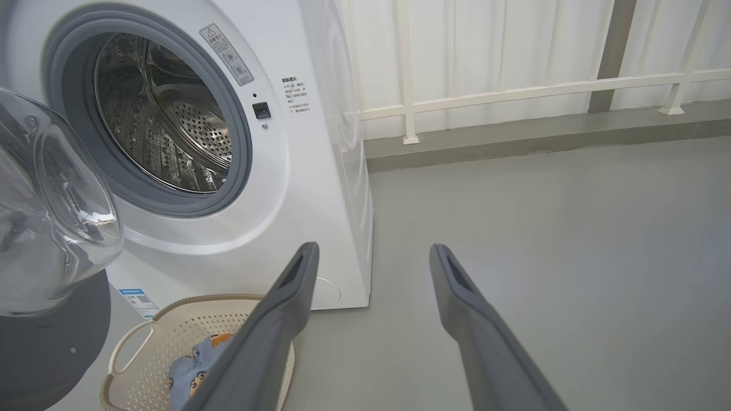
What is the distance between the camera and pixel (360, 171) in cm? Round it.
67 cm
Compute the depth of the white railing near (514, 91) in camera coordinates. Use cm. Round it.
111 cm
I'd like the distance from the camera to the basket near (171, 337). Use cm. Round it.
54 cm
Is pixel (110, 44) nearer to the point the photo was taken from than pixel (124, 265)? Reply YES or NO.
YES
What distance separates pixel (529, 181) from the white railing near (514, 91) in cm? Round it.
39 cm
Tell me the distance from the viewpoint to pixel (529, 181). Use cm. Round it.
97 cm
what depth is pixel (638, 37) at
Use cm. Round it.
98 cm
